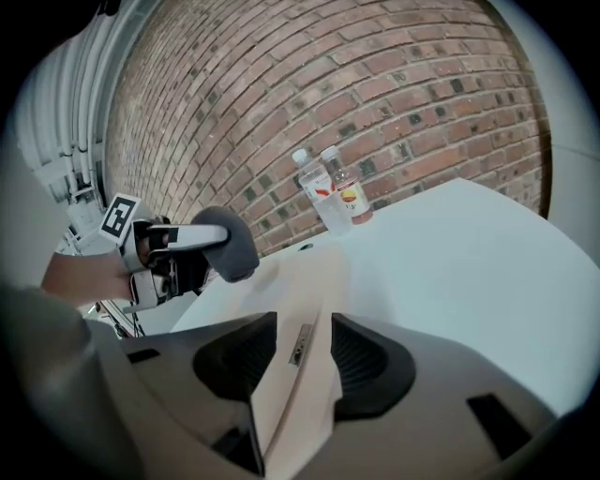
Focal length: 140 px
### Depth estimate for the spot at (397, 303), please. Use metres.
0.149 m

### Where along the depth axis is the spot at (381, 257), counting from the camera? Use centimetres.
22.5 cm

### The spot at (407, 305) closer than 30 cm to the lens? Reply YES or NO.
YES

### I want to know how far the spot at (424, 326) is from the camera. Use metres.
0.107 m

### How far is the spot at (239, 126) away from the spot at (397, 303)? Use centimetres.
56.5 cm

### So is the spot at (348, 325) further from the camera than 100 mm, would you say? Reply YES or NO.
NO

